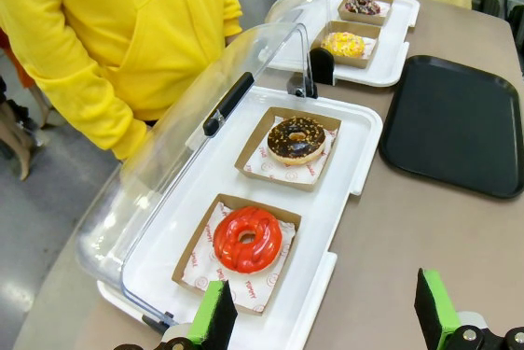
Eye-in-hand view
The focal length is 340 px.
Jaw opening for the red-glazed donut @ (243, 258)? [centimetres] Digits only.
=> 8.9
